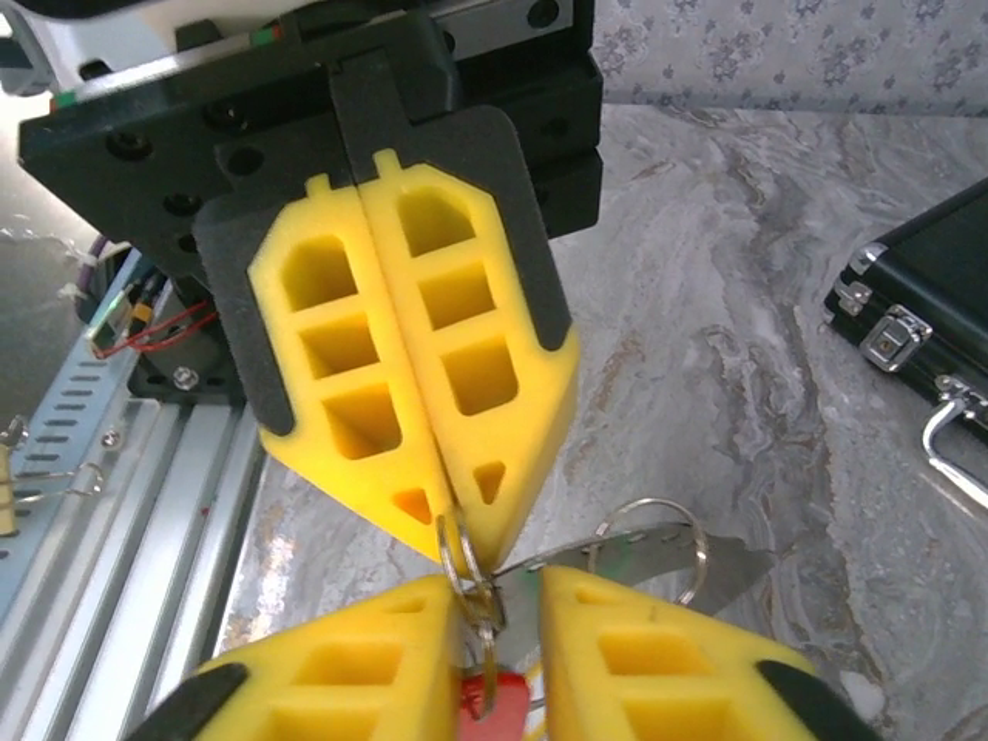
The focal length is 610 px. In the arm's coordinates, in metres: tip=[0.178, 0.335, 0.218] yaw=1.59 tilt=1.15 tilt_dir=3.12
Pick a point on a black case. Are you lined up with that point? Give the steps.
Black case: at (906, 300)
Spot straight below the gripper: (502, 599)
Offset right in the picture ~ 0.251 m
Offset up in the picture ~ 0.221 m
Picture right, in the arm's axes = (cos(yaw), sin(yaw)) = (cos(1.59), sin(1.59)) = (-0.019, 1.000)
Picture up, in the arm's axes = (-sin(yaw), cos(yaw)) = (-1.000, -0.019)
Move = offset right * picture right + offset up * picture up = 0.251 * (-0.019, 1.000) + 0.221 * (-1.000, -0.019) = (-0.226, 0.247) m
Goal = tip + move = (0.178, 0.335) + (-0.226, 0.247) = (-0.048, 0.582) m
Length of the move = sqrt((-0.226)**2 + 0.247**2) = 0.335 m
Lined up (within 0.02 m)? 0.335 >= 0.02, so no
